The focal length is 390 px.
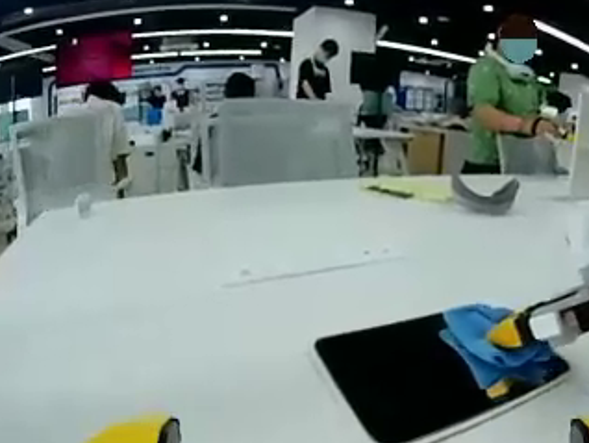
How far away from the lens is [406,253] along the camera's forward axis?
0.624m

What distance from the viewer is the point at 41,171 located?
62.13 inches

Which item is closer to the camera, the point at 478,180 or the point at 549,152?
the point at 478,180

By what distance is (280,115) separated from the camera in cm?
119.7

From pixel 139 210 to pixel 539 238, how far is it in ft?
2.984

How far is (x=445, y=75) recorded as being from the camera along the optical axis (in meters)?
5.956

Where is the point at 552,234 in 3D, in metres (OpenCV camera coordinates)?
(0.550, 0.021, 0.712)

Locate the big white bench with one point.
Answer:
(121, 334)

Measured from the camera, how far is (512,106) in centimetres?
155.7

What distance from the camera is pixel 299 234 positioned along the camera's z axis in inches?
28.55

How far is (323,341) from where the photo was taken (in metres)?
0.385

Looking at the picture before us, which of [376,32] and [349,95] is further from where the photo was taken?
[376,32]

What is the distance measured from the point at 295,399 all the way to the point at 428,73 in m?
6.656

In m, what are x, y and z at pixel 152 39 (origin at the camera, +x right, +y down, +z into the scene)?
(-2.673, -3.253, 6.257)

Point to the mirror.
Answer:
(421, 375)

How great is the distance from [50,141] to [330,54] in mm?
3441

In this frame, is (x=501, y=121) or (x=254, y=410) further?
(x=501, y=121)

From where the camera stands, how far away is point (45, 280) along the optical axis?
0.541 metres

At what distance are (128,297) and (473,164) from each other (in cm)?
166.2
